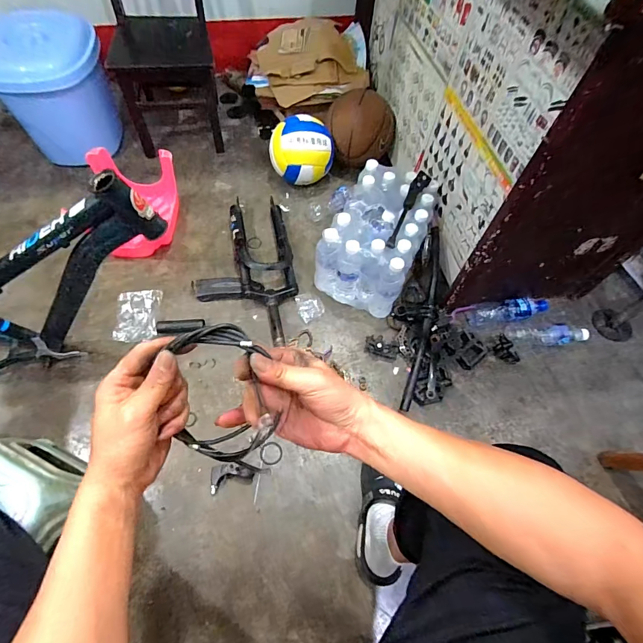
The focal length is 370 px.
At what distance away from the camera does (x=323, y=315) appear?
3.374ft

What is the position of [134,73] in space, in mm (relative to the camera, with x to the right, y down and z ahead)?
(-600, -796, 1189)

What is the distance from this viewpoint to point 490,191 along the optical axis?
83.6 centimetres

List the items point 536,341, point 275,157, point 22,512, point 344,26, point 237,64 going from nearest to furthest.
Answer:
point 22,512
point 536,341
point 275,157
point 344,26
point 237,64

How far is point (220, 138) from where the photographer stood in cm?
131.1

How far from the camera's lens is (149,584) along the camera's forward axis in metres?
0.714

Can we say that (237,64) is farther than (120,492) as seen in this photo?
Yes

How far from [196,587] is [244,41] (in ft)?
5.897

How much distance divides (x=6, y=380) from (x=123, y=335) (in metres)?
0.281

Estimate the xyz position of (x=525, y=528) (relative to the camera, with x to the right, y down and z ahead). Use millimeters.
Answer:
(156, 159, 283)

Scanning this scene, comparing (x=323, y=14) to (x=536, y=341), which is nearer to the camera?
(x=536, y=341)

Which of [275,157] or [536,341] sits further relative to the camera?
[275,157]

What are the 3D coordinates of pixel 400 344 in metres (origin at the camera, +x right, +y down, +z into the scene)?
(0.213, 0.061, 0.994)

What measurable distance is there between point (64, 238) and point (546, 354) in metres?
1.141

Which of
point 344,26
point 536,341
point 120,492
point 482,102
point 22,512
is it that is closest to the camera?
point 120,492

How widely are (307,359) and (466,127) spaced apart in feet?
2.647

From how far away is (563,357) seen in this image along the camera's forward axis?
1005mm

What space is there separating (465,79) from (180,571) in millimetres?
1224

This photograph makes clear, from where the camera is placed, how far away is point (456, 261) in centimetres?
102.5

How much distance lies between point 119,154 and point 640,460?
5.686ft

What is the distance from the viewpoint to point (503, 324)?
3.400 ft

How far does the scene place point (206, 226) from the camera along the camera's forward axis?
1.178m

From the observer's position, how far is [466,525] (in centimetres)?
31.0
